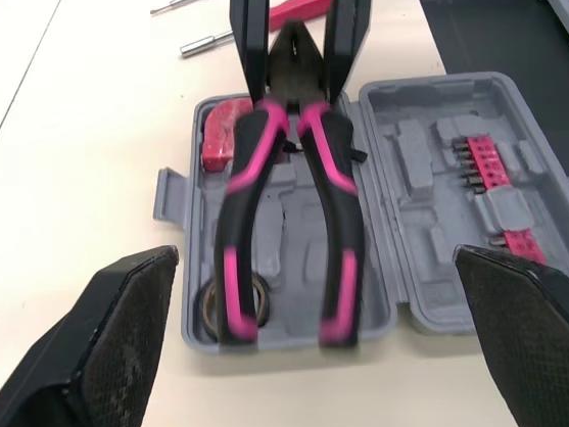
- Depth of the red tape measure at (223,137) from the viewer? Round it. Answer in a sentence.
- Relative to the camera, the red tape measure at (223,137) sits at a depth of 28cm.
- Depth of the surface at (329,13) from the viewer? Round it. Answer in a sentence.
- Relative to the camera, the surface at (329,13) sits at a depth of 17cm.
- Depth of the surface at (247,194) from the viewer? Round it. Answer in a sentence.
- Relative to the camera, the surface at (247,194) sits at a depth of 15cm.
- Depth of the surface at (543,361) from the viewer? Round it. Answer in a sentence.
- Relative to the camera, the surface at (543,361) sits at a depth of 7cm.
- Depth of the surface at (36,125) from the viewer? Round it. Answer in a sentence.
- Relative to the camera, the surface at (36,125) sits at a depth of 34cm.
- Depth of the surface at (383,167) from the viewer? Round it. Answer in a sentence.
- Relative to the camera, the surface at (383,167) sits at a depth of 27cm.
